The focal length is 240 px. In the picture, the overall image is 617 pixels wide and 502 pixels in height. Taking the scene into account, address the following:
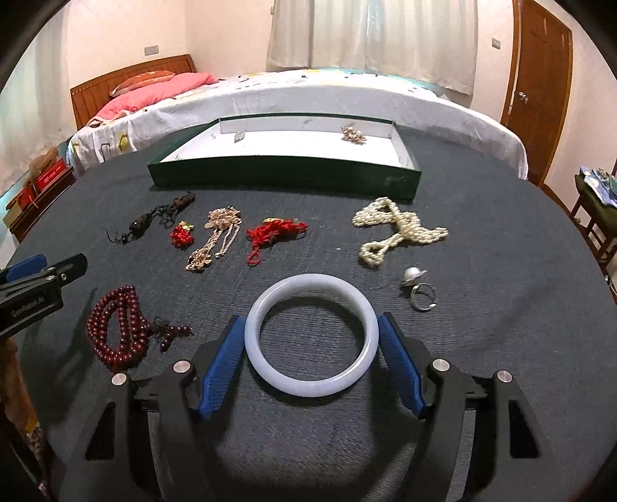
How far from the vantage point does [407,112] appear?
454 millimetres

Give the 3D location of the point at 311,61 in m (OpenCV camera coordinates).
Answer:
(-0.005, -1.539, 1.372)

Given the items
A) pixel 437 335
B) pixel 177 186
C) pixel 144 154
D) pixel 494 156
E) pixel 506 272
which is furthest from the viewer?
pixel 494 156

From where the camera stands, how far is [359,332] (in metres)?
0.13

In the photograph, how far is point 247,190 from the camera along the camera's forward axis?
23.5cm

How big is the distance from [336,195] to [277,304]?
13.0 cm

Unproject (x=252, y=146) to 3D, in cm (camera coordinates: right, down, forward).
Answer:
(-9.1, -17.2, 32.6)

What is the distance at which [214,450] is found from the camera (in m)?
0.08

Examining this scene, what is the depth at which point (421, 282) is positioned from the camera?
0.15 m

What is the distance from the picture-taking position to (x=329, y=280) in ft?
0.43

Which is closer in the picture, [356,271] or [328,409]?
[328,409]

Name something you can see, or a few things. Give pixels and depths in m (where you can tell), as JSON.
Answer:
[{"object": "dark red bead string", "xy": [115, 328]}, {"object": "dark table cloth", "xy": [501, 347], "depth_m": 0.112}, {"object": "gold chain", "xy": [216, 235]}, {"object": "white bangle", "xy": [312, 285]}, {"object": "green tray", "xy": [281, 175], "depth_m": 0.227}, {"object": "pearl strand", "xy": [412, 228]}]

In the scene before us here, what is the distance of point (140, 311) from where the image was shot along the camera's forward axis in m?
0.13

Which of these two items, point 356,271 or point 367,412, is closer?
point 367,412

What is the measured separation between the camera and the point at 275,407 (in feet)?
0.33

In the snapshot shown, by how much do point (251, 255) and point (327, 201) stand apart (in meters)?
0.09

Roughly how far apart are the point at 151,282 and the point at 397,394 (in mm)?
185
